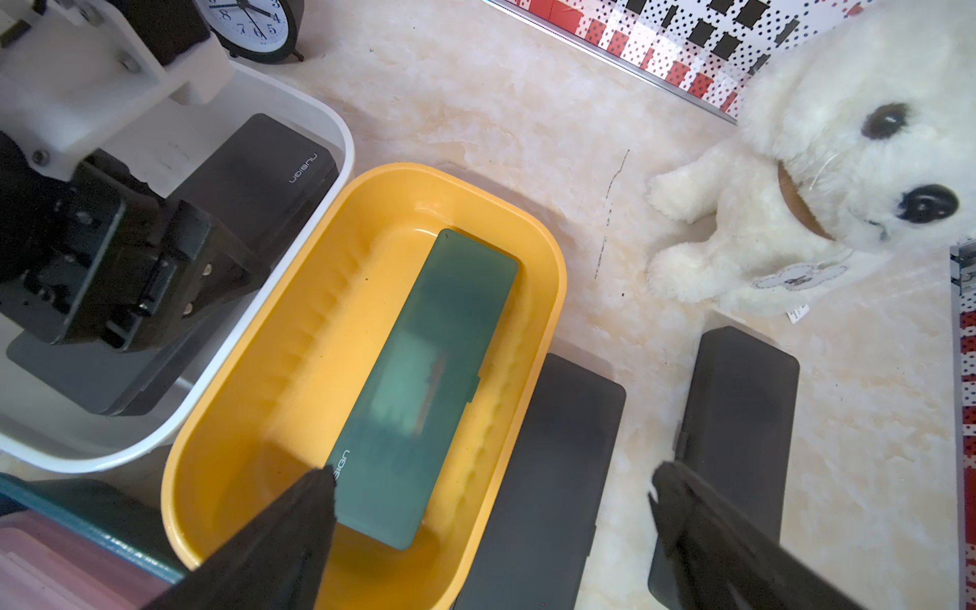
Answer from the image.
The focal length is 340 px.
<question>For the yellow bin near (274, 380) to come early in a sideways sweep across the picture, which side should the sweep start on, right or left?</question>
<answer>left</answer>
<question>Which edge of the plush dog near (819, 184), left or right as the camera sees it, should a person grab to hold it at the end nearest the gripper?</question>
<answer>left</answer>
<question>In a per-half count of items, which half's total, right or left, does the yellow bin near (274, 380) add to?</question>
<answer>left</answer>
